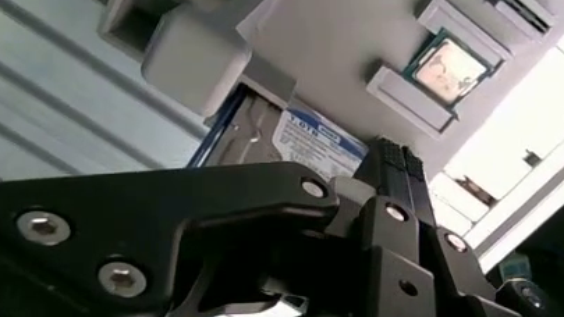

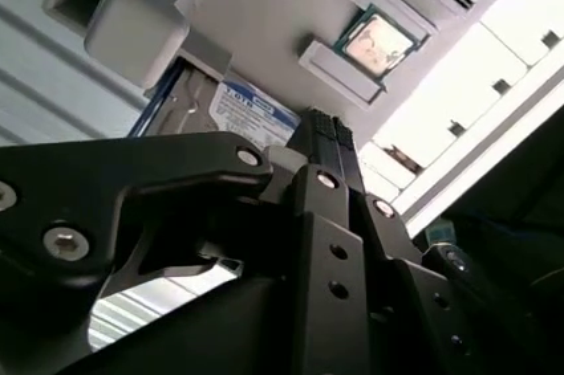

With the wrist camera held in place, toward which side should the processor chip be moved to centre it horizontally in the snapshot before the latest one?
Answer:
Left.
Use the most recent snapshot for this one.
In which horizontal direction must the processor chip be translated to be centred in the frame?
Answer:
Left.
